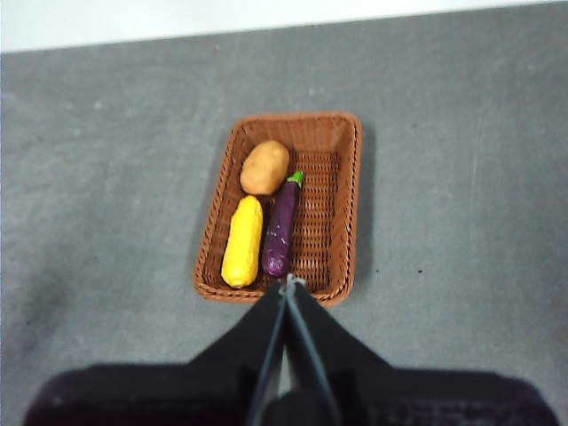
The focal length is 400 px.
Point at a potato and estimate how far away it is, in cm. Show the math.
Location: (264, 166)
Edge pixels: (252, 194), (278, 142)
Apparent size = √((278 − 252)² + (194 − 142)²) = 58 px
Actual size ≈ 8.2 cm
Distance from the camera = focal length × actual size ÷ apparent size = 400 × 8.2 ÷ 58 = 56.6 cm
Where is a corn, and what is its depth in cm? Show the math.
Location: (240, 268)
Edge pixels: (228, 239), (259, 244)
Apparent size = √((259 − 228)² + (244 − 239)²) = 31 px
Actual size ≈ 4.0 cm
Distance from the camera = focal length × actual size ÷ apparent size = 400 × 4.0 ÷ 31 = 51.6 cm
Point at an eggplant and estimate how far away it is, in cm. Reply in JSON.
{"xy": [277, 248], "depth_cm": 48.4}
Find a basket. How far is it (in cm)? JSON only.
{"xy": [322, 141], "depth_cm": 59.6}
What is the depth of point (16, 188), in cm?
67.9
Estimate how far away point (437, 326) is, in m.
0.47
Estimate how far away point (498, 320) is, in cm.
46.1
